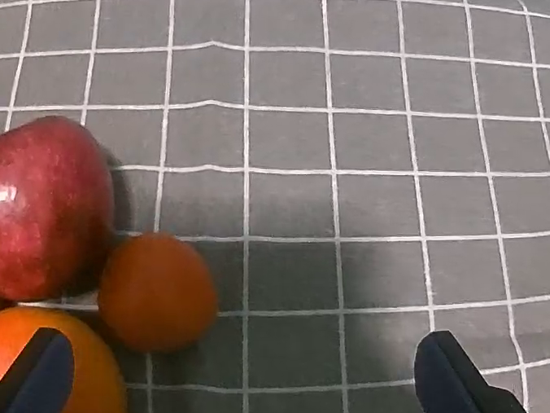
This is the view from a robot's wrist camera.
Which way the red apple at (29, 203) moves to reach the orange at (155, 283), left or right in the image: right.
Considering only the image's vertical axis, the way the red apple lies from the orange at (155, 283) is up.
